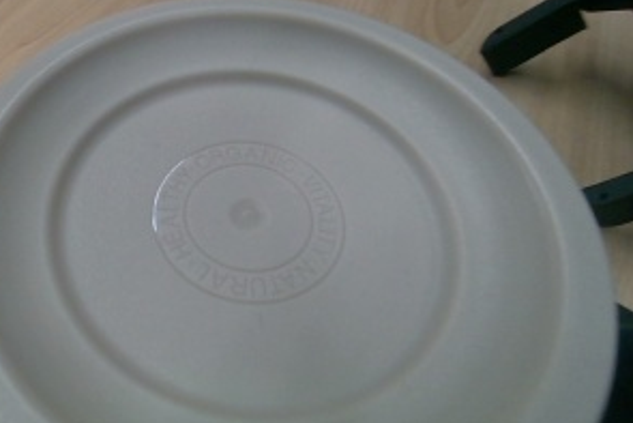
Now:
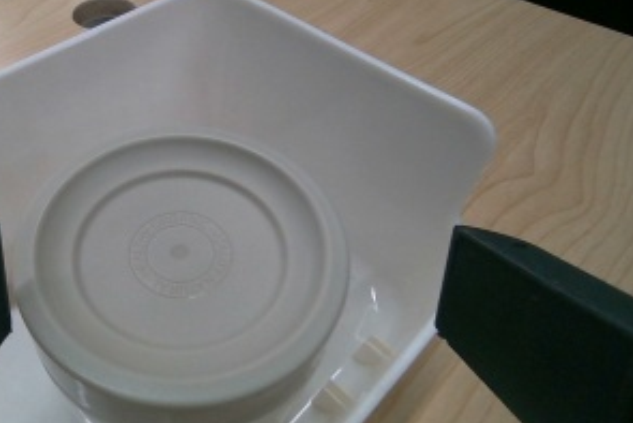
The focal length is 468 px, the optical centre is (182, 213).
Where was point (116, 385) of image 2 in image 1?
out of view
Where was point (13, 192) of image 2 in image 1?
out of view
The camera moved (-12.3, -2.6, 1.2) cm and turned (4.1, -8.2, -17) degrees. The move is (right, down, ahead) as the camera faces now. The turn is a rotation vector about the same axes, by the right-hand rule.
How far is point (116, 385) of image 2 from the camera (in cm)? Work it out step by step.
Same point in image 1: out of view, so can't triangulate
Depth by eye ~ 8.9 cm
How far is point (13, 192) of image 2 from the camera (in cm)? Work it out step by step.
Same point in image 1: out of view, so can't triangulate
Depth by eye ~ 17.7 cm
